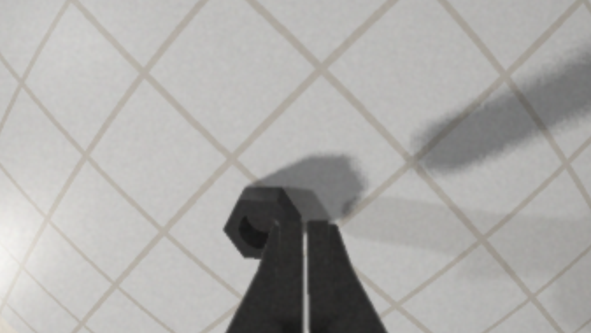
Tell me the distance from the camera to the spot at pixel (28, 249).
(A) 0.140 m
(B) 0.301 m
A

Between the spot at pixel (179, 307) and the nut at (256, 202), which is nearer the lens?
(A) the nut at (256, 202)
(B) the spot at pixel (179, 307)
A

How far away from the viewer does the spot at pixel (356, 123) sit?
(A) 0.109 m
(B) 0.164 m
A

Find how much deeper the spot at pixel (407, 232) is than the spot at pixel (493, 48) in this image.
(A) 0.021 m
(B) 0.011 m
A

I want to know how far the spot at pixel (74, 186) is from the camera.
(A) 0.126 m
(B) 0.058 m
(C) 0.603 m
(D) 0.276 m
A

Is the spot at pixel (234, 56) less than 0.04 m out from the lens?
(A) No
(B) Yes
A

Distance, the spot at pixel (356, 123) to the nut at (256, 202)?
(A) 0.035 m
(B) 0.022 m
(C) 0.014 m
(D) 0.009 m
A

